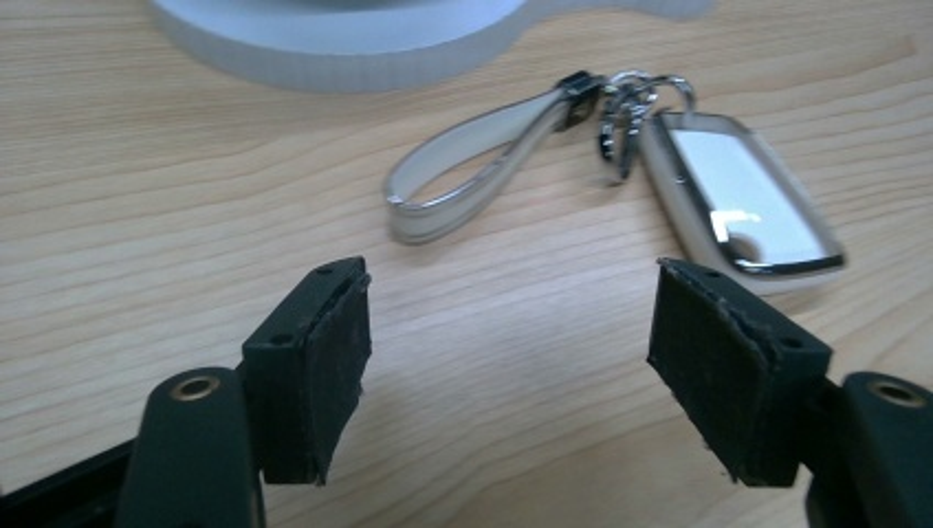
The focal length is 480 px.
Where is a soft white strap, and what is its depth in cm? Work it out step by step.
Position in the image: (522, 122)
Endpoints: (452, 127), (498, 189)
Apparent span = √((498 − 452)² + (189 − 127)²) = 77 px
True span ≈ 2.4 cm
Depth = focal length × true span ÷ apparent span = 480 × 2.4 ÷ 77 = 15.0 cm
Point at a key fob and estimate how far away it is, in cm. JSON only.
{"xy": [753, 229], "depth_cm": 13.5}
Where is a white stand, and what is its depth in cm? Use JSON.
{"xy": [302, 45], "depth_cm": 16.1}
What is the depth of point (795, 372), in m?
0.06
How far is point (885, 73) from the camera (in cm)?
20.8
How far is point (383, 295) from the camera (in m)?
0.13
